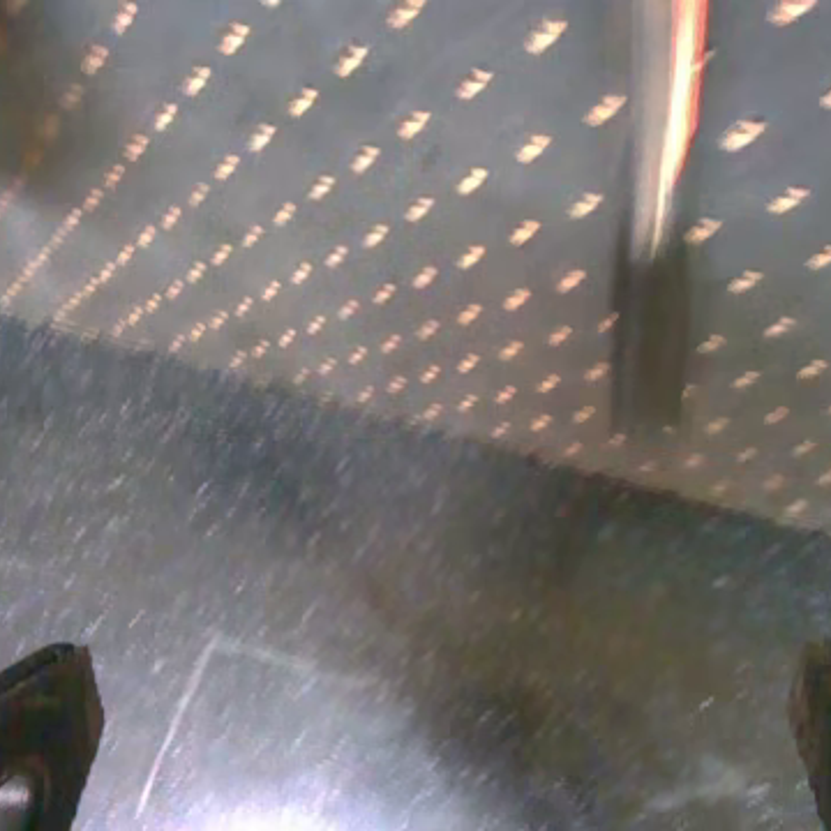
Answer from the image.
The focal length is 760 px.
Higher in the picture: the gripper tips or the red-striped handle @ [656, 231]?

the red-striped handle @ [656, 231]

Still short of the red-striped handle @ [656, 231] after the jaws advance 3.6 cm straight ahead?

yes

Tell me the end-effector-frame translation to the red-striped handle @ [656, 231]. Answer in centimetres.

right: 4.2 cm / up: 3.4 cm / forward: 8.7 cm

